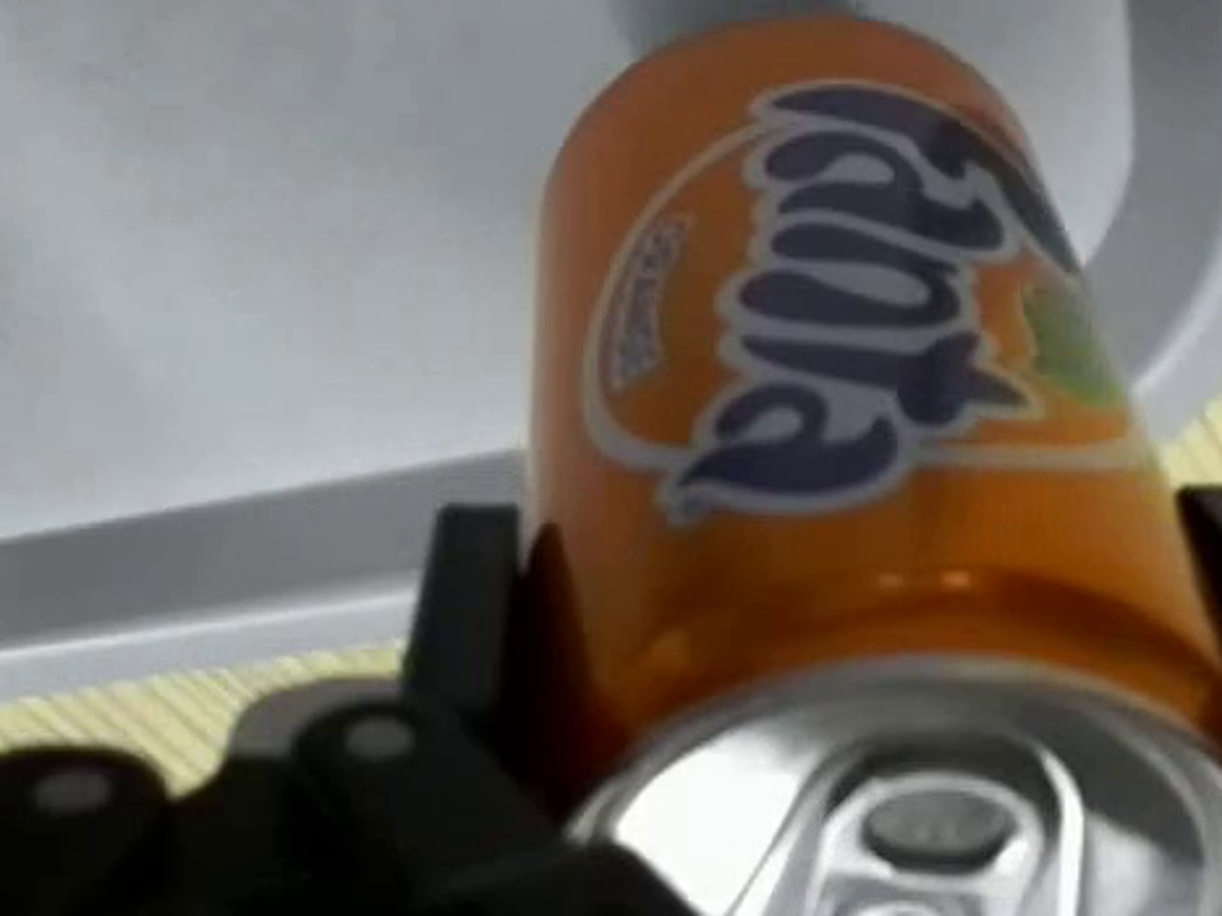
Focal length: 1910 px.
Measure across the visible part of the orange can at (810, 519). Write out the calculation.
Physical size ≈ 4.9 cm
Edge pixels: (532, 519), (1176, 519)
Apparent size = 1176 − 532 = 644 px
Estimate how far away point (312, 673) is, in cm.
31.4
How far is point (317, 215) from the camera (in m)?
0.258
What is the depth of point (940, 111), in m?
0.184
